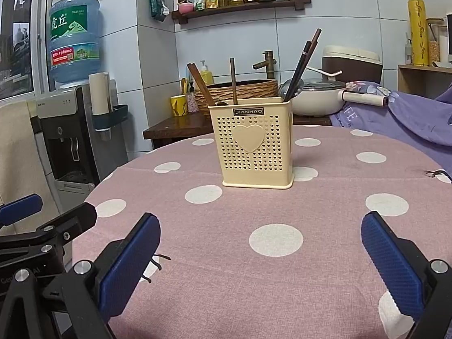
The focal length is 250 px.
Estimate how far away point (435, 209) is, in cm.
30.7
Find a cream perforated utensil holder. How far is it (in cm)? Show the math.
Location: (252, 130)
Edges: (217, 146), (291, 142)
Span in the image = √((291 - 217)² + (146 - 142)²) = 74 px
True span ≈ 13.5 cm
Depth = focal length × true span / span in the image = 250 × 13.5 / 74 = 45.6 cm
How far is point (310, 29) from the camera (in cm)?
125.4
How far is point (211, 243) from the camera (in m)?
0.311
